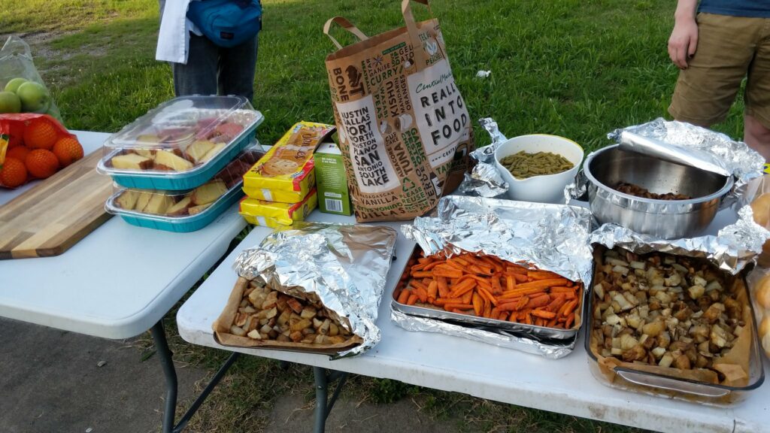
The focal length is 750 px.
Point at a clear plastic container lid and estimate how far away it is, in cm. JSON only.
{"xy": [179, 135], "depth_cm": 160.5}
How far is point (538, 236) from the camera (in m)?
1.35
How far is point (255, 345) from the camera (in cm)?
122.4
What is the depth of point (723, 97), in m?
2.07
